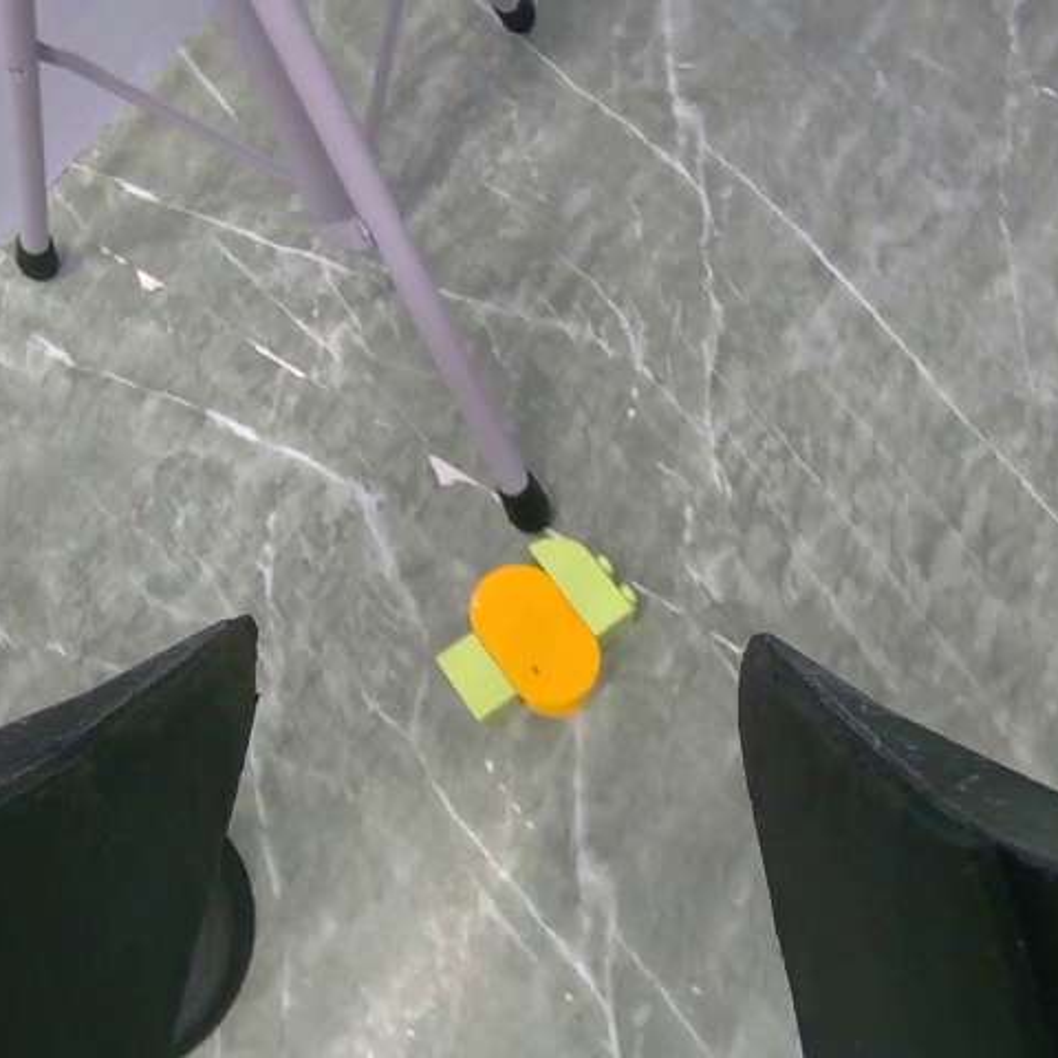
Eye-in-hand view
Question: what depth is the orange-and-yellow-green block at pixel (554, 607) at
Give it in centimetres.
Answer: 39.0 cm.

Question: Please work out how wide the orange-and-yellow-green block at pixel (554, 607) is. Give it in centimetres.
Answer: 5.9 cm.

